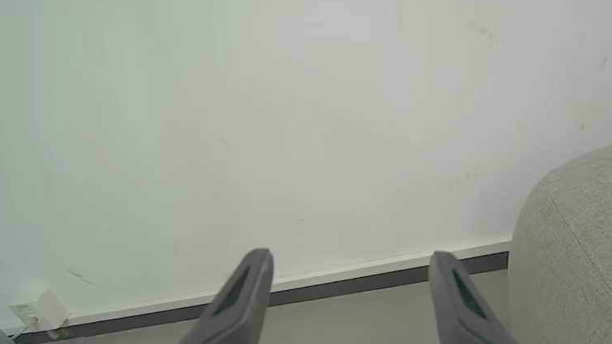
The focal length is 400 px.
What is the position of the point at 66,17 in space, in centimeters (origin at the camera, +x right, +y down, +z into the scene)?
(-35.8, -22.8, 67.0)

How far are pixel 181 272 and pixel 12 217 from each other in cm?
36.3

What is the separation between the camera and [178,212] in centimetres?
79.7

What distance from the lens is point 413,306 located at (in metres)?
0.721

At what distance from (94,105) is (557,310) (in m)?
0.742

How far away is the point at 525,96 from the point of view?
583mm

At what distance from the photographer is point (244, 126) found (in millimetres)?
693

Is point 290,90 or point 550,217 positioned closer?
point 550,217

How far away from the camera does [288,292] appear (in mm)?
839

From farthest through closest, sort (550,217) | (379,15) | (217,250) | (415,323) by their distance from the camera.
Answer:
(217,250) > (415,323) > (379,15) > (550,217)

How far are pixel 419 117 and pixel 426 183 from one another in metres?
0.119

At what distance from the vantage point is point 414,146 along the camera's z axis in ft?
2.136

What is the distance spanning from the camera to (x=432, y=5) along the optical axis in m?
0.560

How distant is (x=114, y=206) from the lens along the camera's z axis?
2.680ft

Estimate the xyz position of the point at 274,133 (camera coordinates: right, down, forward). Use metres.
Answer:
(-0.052, -0.062, 0.687)

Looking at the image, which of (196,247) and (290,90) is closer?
(290,90)

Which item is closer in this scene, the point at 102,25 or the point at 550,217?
the point at 550,217

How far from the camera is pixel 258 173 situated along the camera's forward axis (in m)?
0.727

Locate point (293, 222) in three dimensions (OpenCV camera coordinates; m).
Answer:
(-0.025, 0.097, 0.760)

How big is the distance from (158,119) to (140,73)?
0.075 m

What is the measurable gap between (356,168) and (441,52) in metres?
0.224

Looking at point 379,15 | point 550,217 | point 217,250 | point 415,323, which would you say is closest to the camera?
point 550,217

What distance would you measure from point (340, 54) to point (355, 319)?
0.482m
